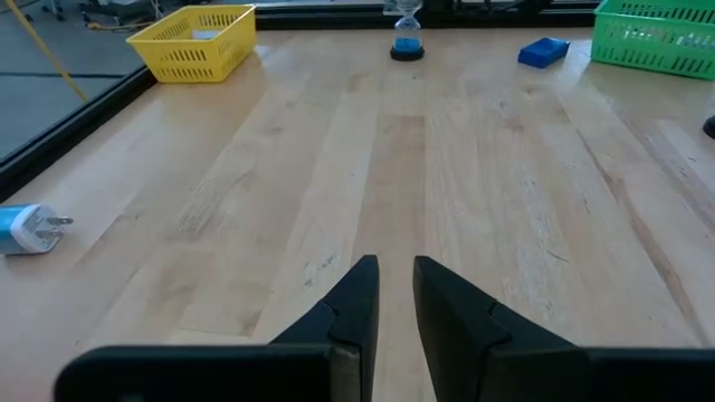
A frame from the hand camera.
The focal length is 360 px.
### If the blue block located at (x=547, y=49) were moved to the opposite side of the gripper, would it then be to the right of the gripper from the camera's view?
no

### After a vertical cut through the gripper's center, which piece, left or right, should I keep to get rid of the blue block located at (x=547, y=49)?
left

